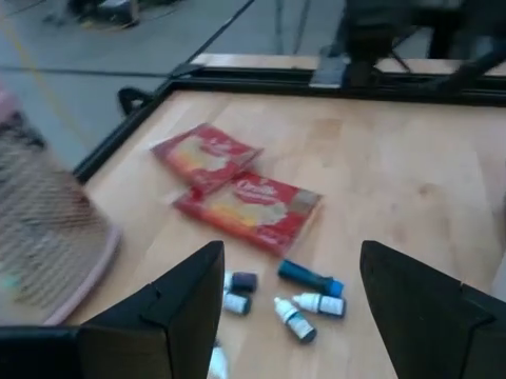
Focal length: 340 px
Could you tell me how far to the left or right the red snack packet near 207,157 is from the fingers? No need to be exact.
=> left by 86 mm
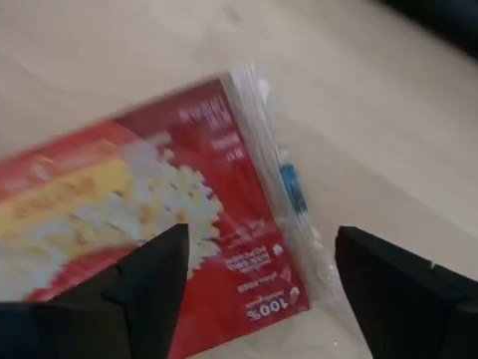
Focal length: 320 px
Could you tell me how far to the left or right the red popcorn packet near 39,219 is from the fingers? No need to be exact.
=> left by 84 mm
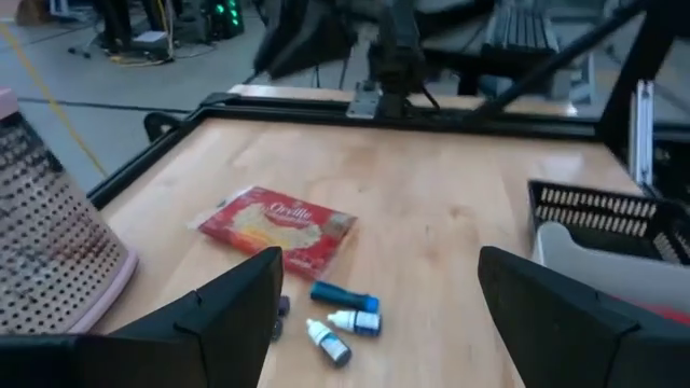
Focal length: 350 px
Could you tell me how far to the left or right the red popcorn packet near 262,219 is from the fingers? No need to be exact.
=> left by 113 mm
